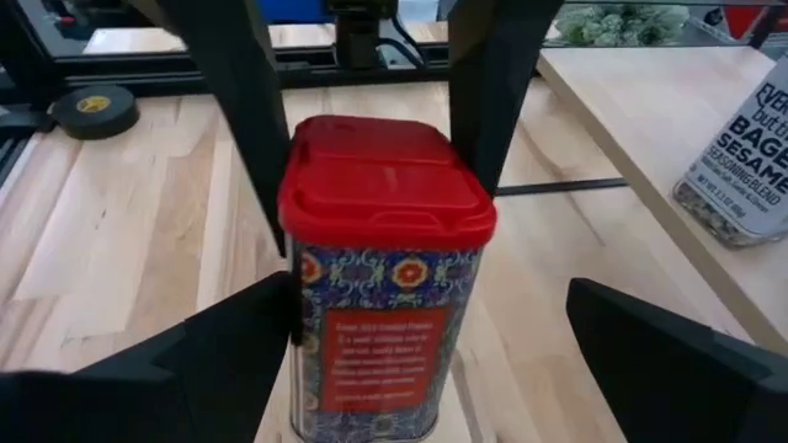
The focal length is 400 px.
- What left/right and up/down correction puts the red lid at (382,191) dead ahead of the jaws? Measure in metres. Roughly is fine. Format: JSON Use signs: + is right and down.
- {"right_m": -0.01, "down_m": -0.03}
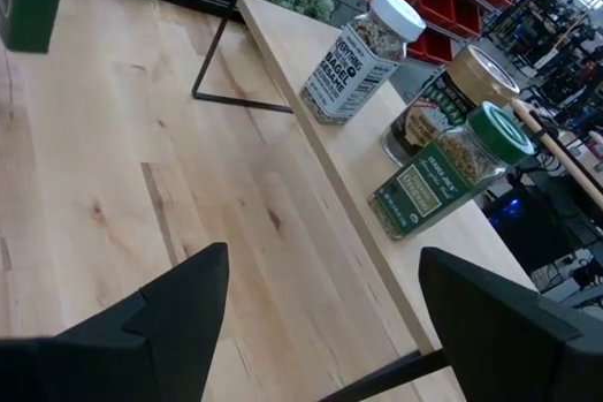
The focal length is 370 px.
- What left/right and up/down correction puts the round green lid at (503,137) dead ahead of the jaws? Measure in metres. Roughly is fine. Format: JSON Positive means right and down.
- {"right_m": 0.12, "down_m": -0.01}
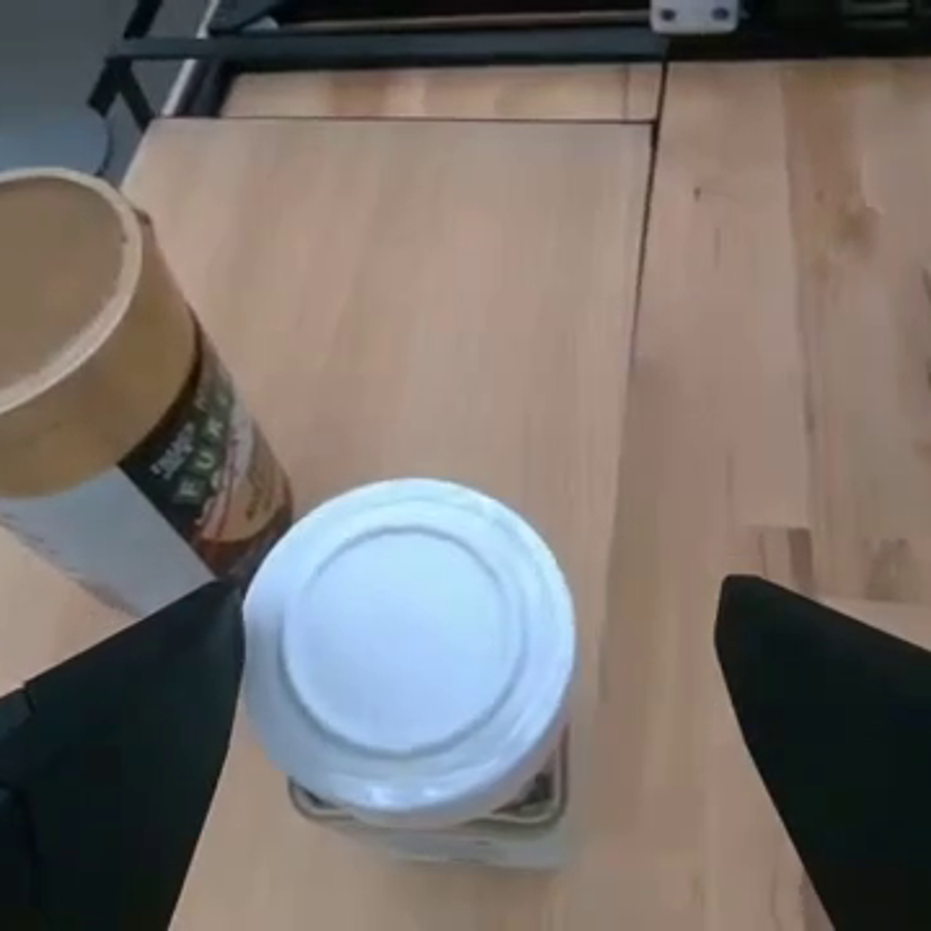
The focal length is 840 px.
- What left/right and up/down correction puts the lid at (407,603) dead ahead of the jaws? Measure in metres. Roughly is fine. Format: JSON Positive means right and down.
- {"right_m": -0.01, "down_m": 0.00}
